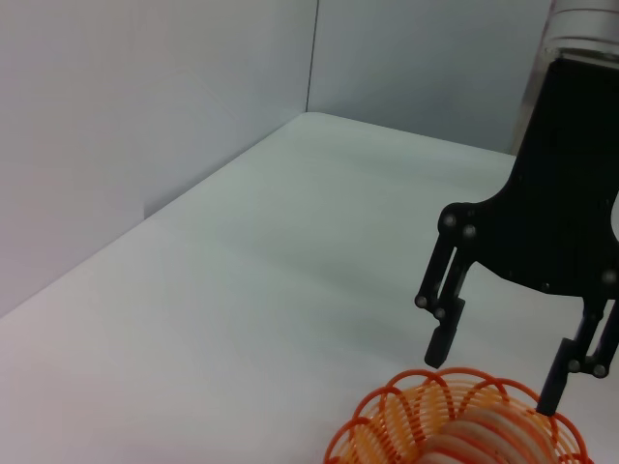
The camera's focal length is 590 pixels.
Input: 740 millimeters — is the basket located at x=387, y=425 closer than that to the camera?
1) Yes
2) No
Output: 1
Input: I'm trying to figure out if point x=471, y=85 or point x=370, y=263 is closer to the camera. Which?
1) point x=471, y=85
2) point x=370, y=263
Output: 2
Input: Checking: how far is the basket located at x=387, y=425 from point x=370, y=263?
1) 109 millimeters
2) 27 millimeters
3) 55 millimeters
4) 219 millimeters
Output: 4
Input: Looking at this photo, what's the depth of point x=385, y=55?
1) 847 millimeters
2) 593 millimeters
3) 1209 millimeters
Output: 1
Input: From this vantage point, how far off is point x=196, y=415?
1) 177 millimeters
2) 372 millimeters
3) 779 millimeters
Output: 2
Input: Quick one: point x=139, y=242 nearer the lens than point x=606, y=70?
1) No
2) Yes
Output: 1
